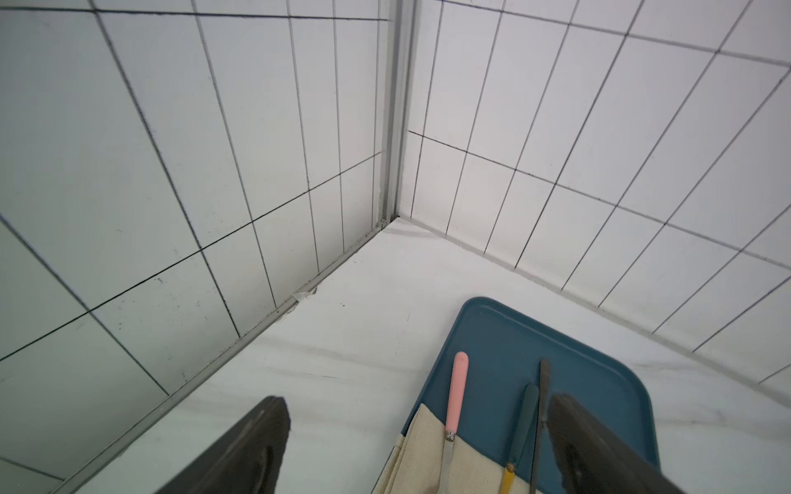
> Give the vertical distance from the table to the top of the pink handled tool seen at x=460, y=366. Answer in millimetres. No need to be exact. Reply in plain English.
It reaches 21 millimetres.
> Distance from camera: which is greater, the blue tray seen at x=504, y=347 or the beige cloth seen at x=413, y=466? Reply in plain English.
It's the blue tray.
